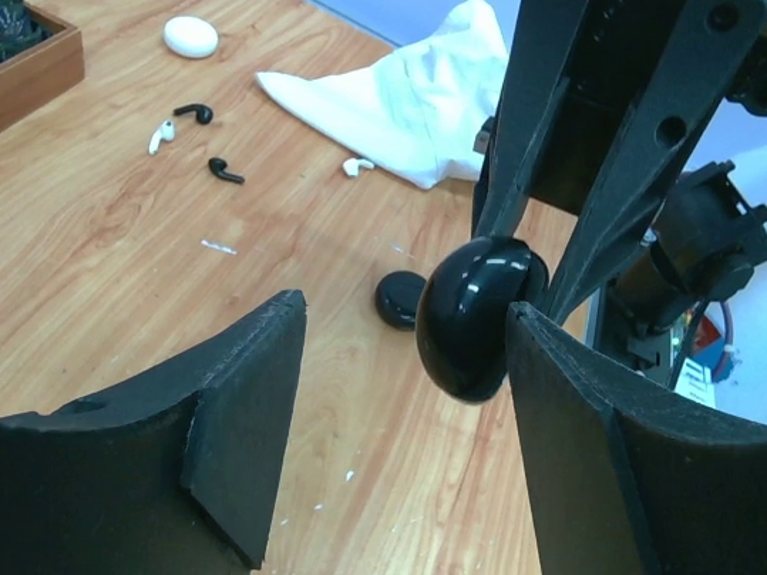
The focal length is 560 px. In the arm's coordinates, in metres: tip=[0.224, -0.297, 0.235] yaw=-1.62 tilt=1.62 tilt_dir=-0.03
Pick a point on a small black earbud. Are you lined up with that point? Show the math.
Small black earbud: pixel (218, 165)
Spot straight below the gripper: (278, 533)
Gap right in the image ≈ -0.097 m
Gap up in the image ≈ 0.260 m
Image right, in the arm's axes = (cos(yaw), sin(yaw)) = (cos(-1.62), sin(-1.62)) = (-0.049, -0.999)
Image up, in the arm's axes = (-sin(yaw), cos(yaw)) = (0.999, -0.049)
Move = gap right · image right + gap up · image up = -0.097 · (-0.049, -0.999) + 0.260 · (0.999, -0.049) = (0.264, 0.084) m
Goal = tip + move = (0.224, -0.297) + (0.264, 0.084) = (0.488, -0.213) m
Length of the move = √(0.264² + 0.084²) = 0.277 m
Lined up (within 0.02 m)? 0.277 ≥ 0.02, so no
